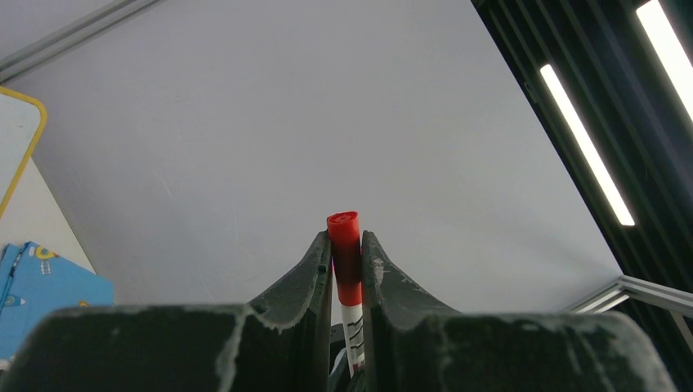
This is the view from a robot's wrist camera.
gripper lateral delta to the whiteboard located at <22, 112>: 328 millimetres to the left
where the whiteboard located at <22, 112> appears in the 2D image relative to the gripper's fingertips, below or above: above
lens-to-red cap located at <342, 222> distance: 132 millimetres
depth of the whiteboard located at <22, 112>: 352 millimetres
